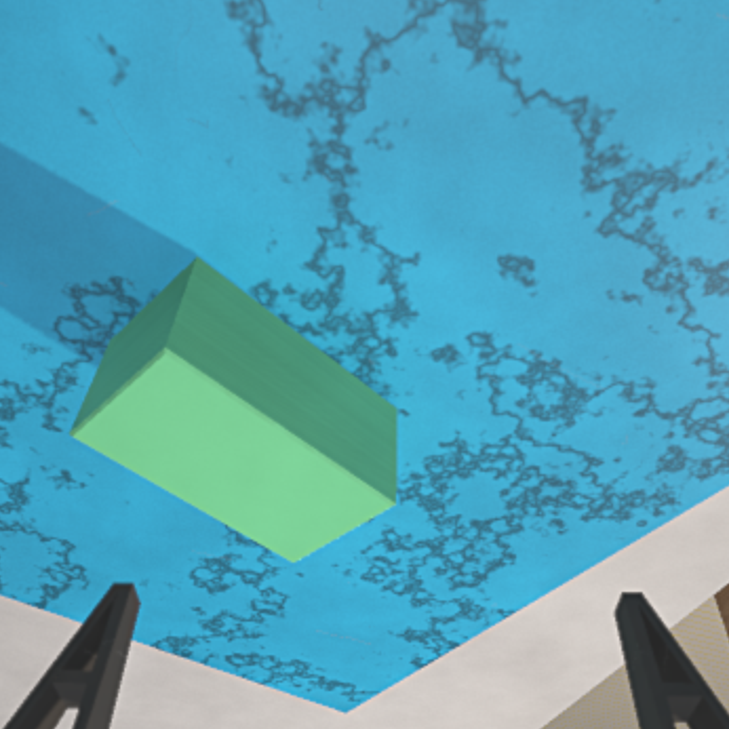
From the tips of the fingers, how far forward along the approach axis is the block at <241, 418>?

Approximately 5.9 centimetres.

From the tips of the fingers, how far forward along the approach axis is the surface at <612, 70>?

Approximately 9.6 centimetres.

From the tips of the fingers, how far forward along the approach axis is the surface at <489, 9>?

Approximately 9.6 centimetres.

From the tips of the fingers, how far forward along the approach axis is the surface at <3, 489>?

Approximately 10.2 centimetres.

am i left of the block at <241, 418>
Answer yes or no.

no

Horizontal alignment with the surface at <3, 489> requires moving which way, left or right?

The surface at <3, 489>? left.

